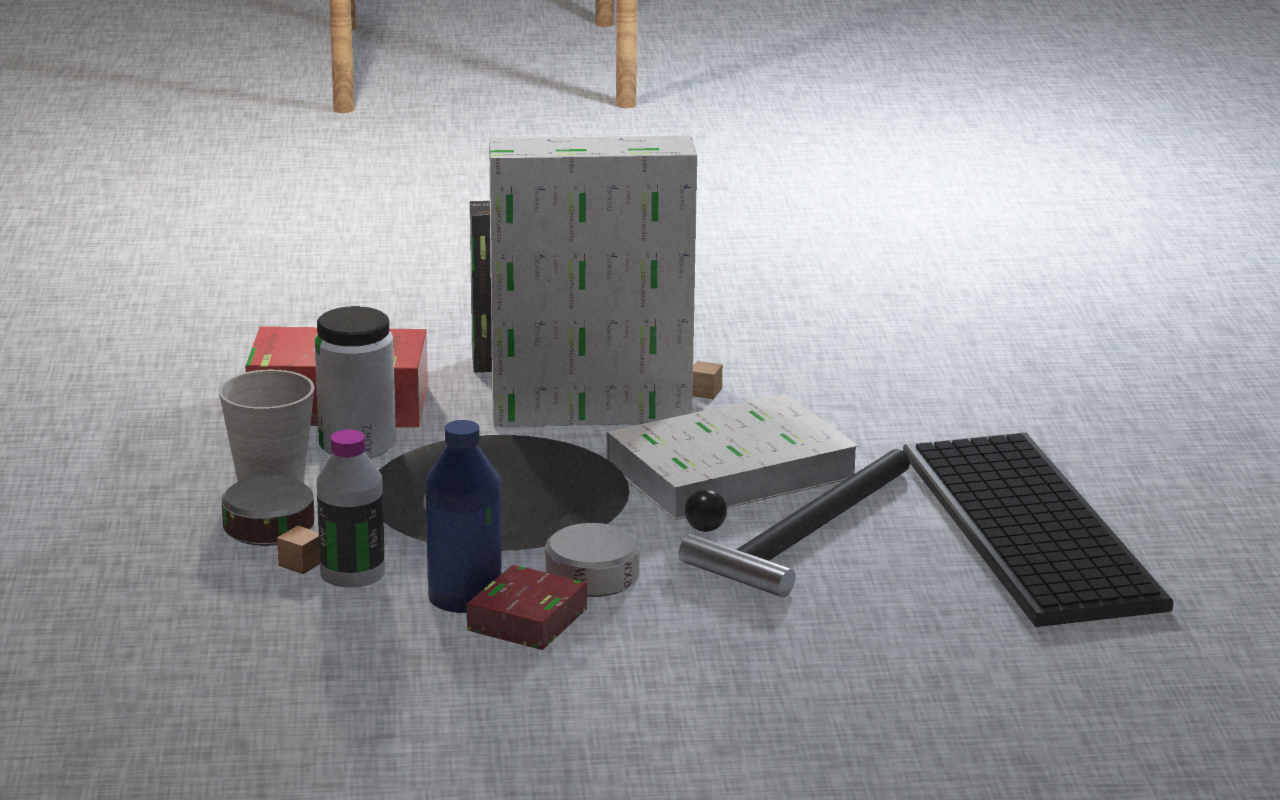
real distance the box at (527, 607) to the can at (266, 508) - 0.30 m
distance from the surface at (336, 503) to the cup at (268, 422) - 0.19 m
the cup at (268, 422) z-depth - 2.58 m
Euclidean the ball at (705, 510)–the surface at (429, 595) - 0.28 m
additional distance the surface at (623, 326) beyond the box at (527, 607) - 0.36 m
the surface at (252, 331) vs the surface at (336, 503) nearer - the surface at (336, 503)
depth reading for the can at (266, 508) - 2.52 m
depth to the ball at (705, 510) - 2.54 m
